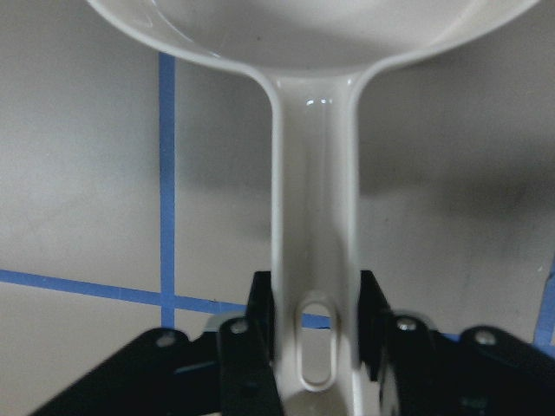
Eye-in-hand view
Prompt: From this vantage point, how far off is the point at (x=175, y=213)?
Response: ~25.4 centimeters.

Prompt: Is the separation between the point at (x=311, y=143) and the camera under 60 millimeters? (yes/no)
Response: No.

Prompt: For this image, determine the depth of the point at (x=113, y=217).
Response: ~26.0 centimeters.

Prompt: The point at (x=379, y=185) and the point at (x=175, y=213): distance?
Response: ~12.6 centimeters.

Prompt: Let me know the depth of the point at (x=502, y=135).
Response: ~22.0 centimeters.

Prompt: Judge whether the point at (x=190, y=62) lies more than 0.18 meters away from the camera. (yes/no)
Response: Yes.

